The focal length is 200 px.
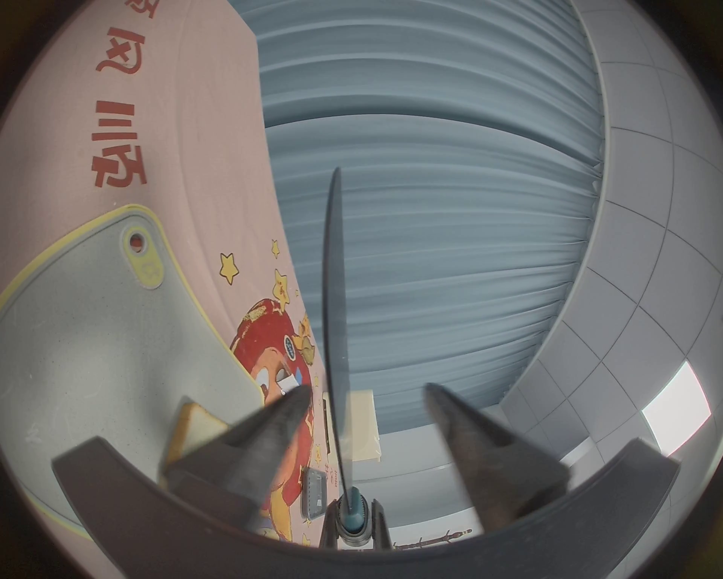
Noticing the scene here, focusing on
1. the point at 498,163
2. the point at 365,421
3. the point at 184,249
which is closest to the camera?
the point at 184,249

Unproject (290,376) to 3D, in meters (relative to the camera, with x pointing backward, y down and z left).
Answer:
(-0.291, 0.141, 0.114)

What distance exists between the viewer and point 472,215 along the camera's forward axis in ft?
3.073

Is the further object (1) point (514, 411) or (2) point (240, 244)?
(1) point (514, 411)

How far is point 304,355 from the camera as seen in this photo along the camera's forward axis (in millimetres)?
457

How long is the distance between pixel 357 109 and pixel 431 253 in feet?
2.556

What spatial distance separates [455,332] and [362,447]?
1.146m

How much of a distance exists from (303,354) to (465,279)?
1.068 m

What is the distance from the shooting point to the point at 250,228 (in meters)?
0.257

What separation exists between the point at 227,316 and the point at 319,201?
773 millimetres

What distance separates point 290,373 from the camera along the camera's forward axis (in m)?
0.350

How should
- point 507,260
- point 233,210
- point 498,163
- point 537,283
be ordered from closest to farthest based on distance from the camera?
point 233,210, point 498,163, point 507,260, point 537,283

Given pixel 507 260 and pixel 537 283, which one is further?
pixel 537 283

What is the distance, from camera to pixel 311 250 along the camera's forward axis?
952 mm

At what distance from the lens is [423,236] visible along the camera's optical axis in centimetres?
97.8

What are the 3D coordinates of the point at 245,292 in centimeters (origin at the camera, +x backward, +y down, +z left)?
(-23.5, 0.4, 15.2)

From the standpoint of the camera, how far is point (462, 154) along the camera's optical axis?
763mm

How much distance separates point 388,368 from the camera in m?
1.505

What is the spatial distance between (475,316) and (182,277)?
5.118 ft

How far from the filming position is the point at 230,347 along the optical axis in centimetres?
18.7

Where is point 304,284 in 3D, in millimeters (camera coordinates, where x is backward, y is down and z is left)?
(-1043, -25, 307)

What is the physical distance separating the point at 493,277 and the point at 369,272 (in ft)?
2.747
